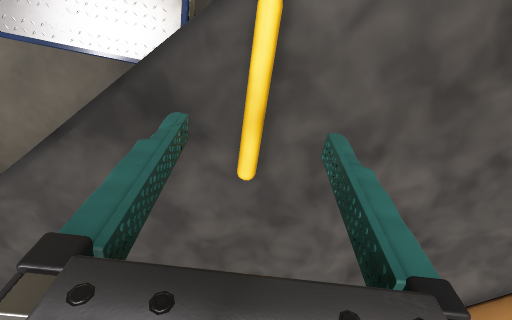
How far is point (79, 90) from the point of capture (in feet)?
3.685

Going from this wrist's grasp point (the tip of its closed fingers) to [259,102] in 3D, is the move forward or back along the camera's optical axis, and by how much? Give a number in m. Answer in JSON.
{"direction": "forward", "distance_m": 0.063}

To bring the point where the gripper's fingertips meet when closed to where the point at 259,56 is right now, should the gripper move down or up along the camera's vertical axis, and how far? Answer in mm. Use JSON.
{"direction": "up", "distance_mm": 64}

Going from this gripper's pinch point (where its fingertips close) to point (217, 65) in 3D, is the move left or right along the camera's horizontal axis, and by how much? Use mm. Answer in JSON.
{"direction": "left", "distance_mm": 33}

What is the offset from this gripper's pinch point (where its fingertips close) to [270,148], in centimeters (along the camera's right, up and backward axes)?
(1.3, -0.3, -10.5)

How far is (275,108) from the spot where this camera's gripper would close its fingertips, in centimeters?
9.1

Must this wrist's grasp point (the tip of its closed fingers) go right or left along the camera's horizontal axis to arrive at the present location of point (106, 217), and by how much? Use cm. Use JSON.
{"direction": "left", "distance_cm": 4.5}

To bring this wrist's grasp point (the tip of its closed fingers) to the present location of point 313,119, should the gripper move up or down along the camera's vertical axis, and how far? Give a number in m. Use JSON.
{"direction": "up", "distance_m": 0.023}

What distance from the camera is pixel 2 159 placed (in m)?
1.297

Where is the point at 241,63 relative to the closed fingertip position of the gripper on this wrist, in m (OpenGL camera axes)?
(-0.013, 0.065, -0.065)

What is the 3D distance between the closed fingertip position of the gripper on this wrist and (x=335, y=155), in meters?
0.047

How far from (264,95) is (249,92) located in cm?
1.2

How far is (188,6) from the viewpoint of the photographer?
828 mm

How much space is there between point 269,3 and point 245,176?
5.69 inches

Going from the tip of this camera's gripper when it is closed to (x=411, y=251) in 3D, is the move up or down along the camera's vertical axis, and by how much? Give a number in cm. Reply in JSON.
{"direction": "down", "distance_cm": 4.3}

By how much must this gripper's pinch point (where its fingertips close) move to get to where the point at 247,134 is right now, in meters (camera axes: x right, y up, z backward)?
(-0.008, 0.008, -0.079)

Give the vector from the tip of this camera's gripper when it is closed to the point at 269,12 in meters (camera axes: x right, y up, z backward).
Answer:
(0.009, 0.089, -0.031)

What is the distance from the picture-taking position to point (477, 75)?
23.3cm

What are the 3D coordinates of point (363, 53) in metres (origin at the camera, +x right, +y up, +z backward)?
(0.086, 0.085, -0.227)
